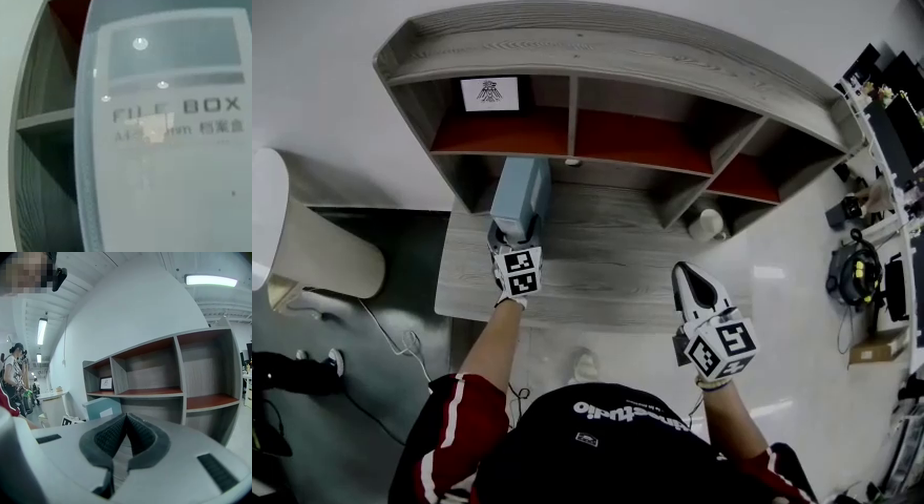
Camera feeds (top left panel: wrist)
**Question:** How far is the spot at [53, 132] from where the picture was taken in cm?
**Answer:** Approx. 24.6 cm

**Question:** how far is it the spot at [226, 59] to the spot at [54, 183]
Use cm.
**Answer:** Approx. 27.6 cm

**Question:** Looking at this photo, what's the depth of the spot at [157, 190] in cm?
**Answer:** Approx. 4.6 cm

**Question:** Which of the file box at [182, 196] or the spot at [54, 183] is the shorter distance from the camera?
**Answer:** The file box at [182, 196]

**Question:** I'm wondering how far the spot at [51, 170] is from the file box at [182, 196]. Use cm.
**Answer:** Approx. 26.4 cm

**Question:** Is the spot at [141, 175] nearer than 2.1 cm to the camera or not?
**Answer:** Nope

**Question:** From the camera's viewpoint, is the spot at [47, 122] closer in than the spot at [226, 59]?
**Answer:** Nope

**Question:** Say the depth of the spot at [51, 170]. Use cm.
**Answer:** Approx. 27.2 cm

